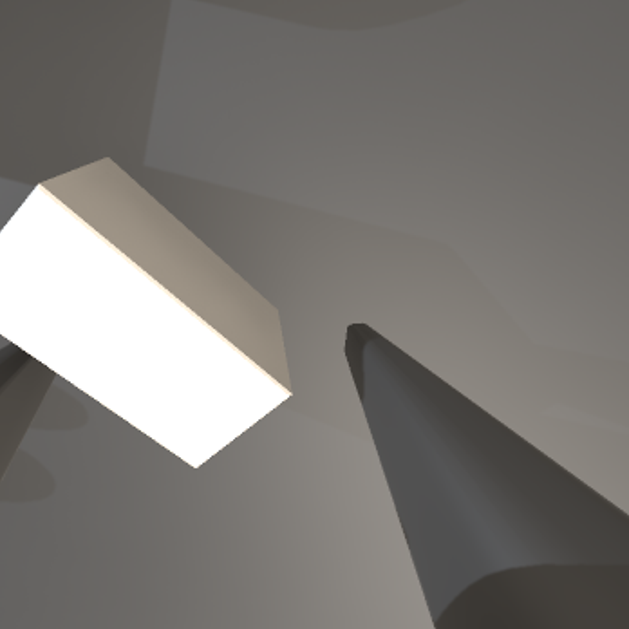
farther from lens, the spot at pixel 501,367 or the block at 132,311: The spot at pixel 501,367
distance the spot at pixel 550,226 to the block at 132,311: 4.9 in
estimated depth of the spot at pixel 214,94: 3.7 in
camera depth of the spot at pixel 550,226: 5.1 in
